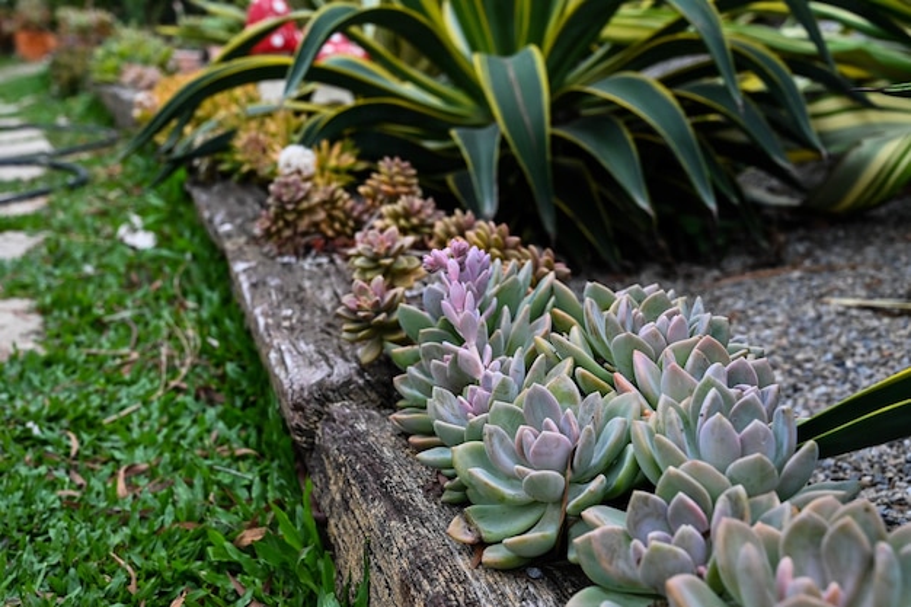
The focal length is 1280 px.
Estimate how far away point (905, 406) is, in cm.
87.5
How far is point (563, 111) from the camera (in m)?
1.799
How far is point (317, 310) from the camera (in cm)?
136.2
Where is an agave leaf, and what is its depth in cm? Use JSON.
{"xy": [523, 118], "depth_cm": 151.9}
